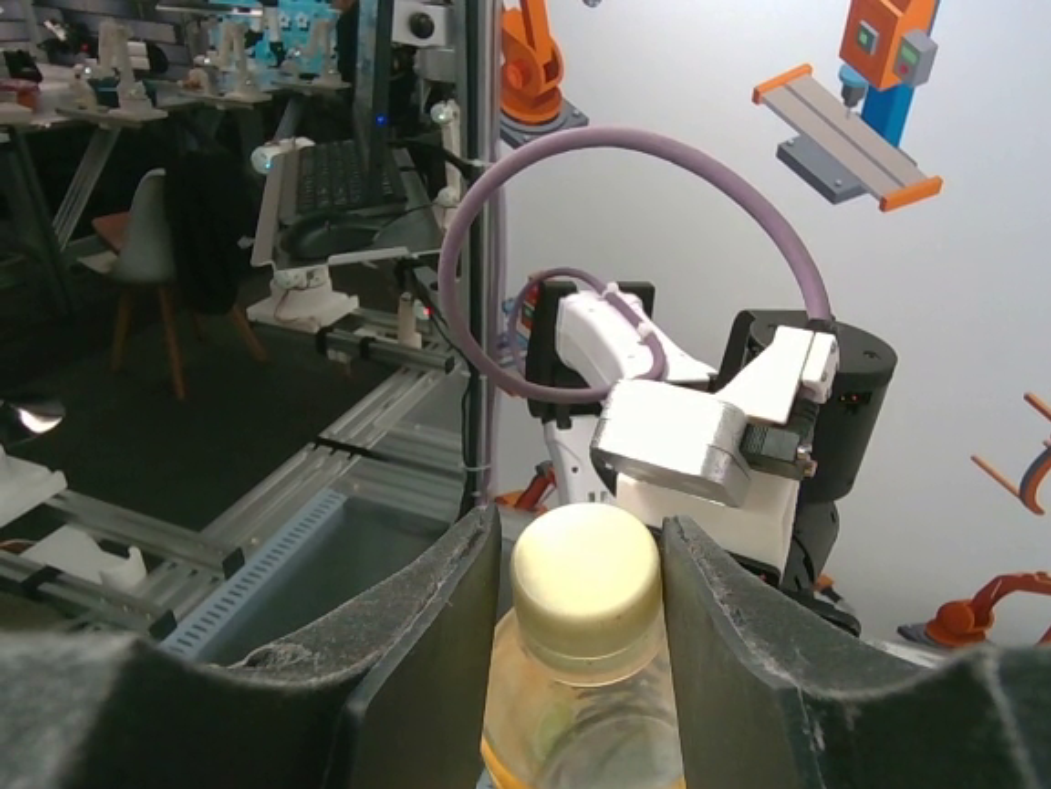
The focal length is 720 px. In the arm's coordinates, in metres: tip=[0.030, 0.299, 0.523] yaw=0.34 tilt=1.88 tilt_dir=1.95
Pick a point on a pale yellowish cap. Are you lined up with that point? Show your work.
Pale yellowish cap: pixel (586, 561)
Where the gripper would land if lowered vertically: (579, 527)
Error right in the image: about 0.001 m
Error up in the image: about -0.014 m
Image right, in the arm's axes = (cos(yaw), sin(yaw)) = (cos(0.34), sin(0.34)) = (0.943, 0.333)
Image up, in the arm's axes = (-sin(yaw), cos(yaw)) = (-0.333, 0.943)
Move = error right * image right + error up * image up = 0.001 * (0.943, 0.333) + (-0.014) * (-0.333, 0.943) = (0.006, -0.013) m
Target = tip + move = (0.030, 0.299) + (0.006, -0.013) = (0.036, 0.286) m
Length of the move = sqrt(0.006^2 + (-0.013)^2) = 0.014 m
Lined up (within 0.02 m)? 0.014 < 0.02, so yes
